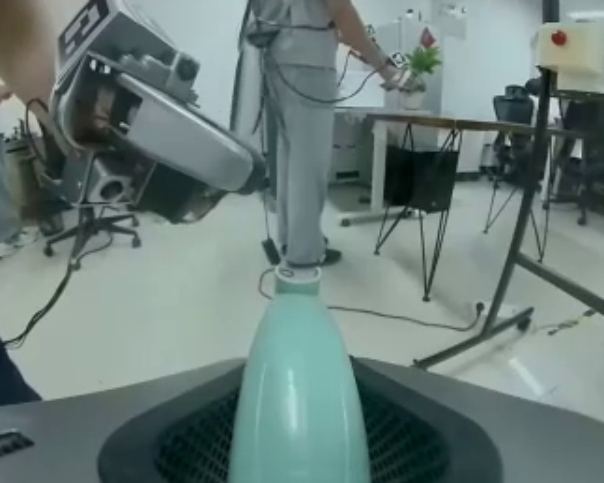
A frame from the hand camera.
closest to lens, the spot at pixel column 223, row 300 or the spot at pixel column 118, row 349: The spot at pixel column 118, row 349.
the spot at pixel column 206, row 349 to the spot at pixel column 447, row 291 straight line: 4 ft.
more distant of the spot at pixel column 447, row 291 / the spot at pixel column 206, row 349: The spot at pixel column 447, row 291.
camera depth of the spot at pixel column 445, row 294: 4 ft.
the spot at pixel column 227, row 6 camera depth: 7 ft.
line length the spot at pixel column 184, row 229 to the spot at pixel column 118, row 349: 4 ft.
point-to-point distance the spot at pixel column 223, row 300–the spot at pixel column 445, row 294: 4 ft.
sensor-to-spot at pixel column 184, row 229 distance: 7 ft.
